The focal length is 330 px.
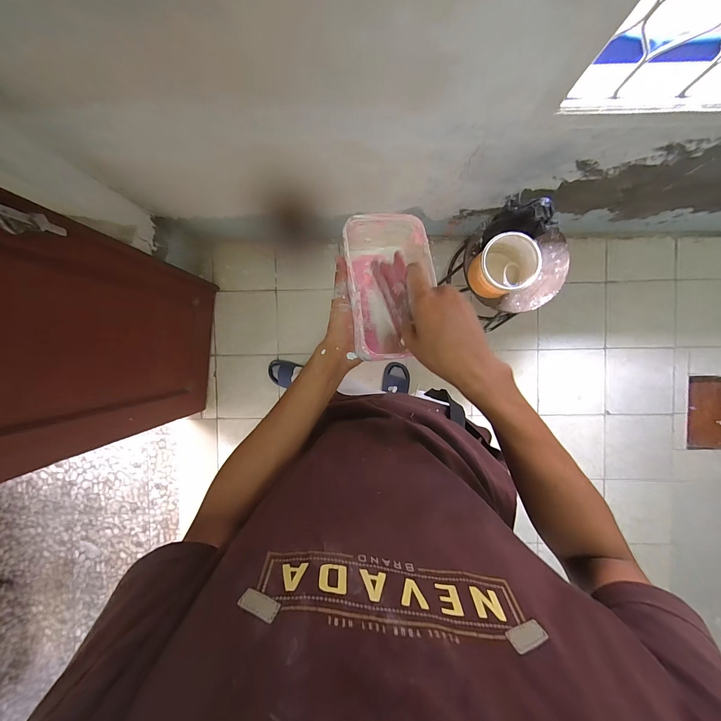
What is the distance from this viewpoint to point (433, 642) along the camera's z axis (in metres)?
0.180

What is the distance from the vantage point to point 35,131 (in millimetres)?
835

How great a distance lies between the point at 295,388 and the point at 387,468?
159 mm

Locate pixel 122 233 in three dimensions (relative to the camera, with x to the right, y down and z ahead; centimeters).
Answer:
(-75.1, -40.1, 103.0)

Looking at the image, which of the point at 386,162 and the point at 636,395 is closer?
the point at 386,162

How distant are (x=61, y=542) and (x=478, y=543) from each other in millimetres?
2237

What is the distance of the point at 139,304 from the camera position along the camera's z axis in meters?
1.037

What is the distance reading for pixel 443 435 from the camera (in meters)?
0.438

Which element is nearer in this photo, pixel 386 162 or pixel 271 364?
pixel 386 162

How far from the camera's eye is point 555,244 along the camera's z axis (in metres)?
1.047

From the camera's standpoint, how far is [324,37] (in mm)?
663

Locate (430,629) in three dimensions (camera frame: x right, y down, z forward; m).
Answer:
(0.040, 0.155, 0.187)

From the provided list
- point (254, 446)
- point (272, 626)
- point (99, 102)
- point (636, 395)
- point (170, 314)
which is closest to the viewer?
point (272, 626)

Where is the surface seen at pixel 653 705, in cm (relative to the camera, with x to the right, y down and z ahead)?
(16.3, 19.1, 18.1)

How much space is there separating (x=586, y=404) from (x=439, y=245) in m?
0.994

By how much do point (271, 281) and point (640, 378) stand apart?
69.16 inches

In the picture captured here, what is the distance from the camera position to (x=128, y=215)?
1128 millimetres

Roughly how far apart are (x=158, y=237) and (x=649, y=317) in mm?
2137

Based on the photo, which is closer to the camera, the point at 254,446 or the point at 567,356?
the point at 254,446

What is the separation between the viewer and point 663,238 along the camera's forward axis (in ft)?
4.868

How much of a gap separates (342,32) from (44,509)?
7.532ft

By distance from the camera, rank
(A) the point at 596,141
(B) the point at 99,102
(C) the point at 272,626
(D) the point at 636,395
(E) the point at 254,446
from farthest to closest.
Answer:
(D) the point at 636,395, (A) the point at 596,141, (B) the point at 99,102, (E) the point at 254,446, (C) the point at 272,626

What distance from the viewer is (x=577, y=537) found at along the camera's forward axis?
33.5 cm
